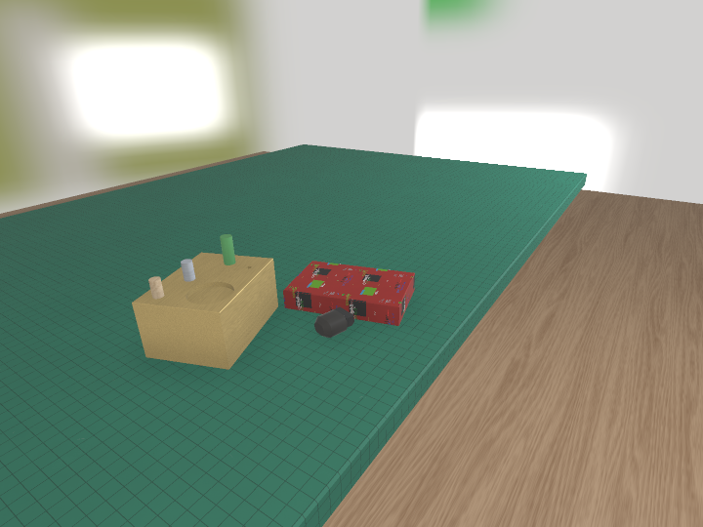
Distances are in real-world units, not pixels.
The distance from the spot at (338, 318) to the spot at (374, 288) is 7 cm.
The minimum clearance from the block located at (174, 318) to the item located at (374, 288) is 1 cm.
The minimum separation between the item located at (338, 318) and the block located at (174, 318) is 6 cm.
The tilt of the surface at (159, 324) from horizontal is 90°.
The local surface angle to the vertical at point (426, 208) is 90°.
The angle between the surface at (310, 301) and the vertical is 0°.
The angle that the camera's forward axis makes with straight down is 65°.
